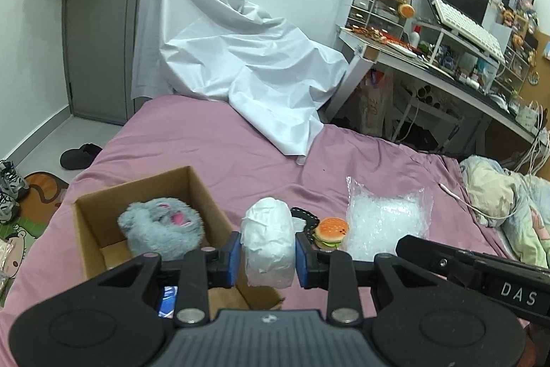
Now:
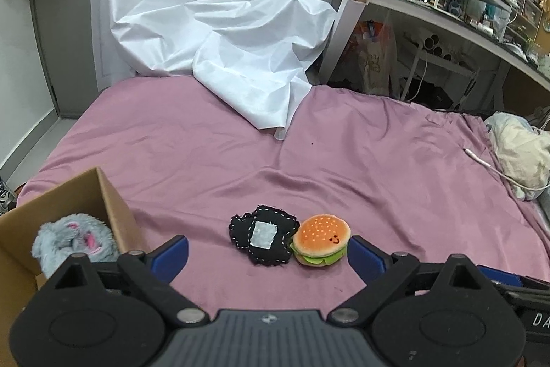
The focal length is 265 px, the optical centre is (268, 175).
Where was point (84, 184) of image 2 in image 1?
[173, 177]
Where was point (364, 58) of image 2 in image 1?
[364, 102]
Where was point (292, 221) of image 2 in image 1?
[314, 220]
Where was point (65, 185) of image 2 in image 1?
[160, 175]
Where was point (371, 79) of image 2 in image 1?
[368, 120]
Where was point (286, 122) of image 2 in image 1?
[306, 152]
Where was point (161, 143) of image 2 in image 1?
[209, 156]
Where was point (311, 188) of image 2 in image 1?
[323, 201]
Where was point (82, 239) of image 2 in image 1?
[170, 217]
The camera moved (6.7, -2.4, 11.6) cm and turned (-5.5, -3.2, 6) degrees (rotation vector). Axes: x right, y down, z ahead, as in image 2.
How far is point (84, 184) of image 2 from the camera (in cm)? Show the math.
Match in image 1: (173, 177)
Lens distortion: too large to triangulate
Depth: about 19.1 cm
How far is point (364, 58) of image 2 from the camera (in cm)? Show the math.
Match in image 1: (364, 102)
Lens distortion: too large to triangulate
Depth: about 75.9 cm
